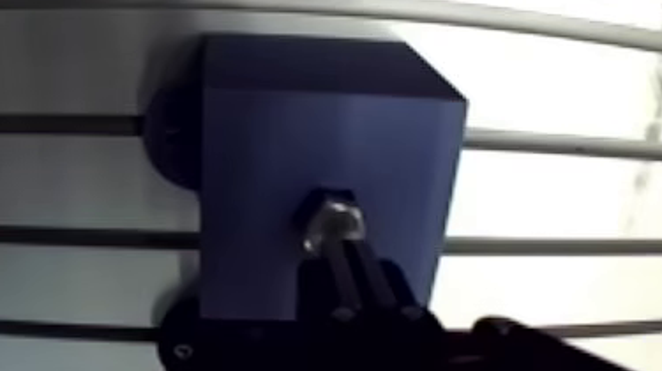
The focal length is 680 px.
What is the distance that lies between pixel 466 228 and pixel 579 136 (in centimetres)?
6.5

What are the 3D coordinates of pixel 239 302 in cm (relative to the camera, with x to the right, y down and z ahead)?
(-2.8, 3.6, 20.5)

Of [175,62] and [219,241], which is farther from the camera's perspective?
[175,62]

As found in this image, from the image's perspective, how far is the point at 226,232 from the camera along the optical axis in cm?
19.4

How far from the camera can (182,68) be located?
0.794 ft

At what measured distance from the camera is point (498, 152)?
0.907 feet

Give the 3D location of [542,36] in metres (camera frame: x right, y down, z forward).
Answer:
(0.086, -0.059, 0.257)

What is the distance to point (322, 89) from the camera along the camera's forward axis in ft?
0.607

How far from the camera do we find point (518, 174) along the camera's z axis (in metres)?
0.282

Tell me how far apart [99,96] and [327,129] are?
0.336 ft

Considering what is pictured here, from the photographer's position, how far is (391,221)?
0.201 meters

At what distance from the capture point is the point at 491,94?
0.867 feet

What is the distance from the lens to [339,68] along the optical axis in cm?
20.7

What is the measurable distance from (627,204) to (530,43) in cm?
9.7

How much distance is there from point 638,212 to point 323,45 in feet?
0.580

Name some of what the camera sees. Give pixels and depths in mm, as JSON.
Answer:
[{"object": "blue block", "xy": [258, 181], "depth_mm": 189}]

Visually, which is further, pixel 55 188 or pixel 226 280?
pixel 55 188

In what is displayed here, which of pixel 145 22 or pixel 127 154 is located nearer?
pixel 145 22
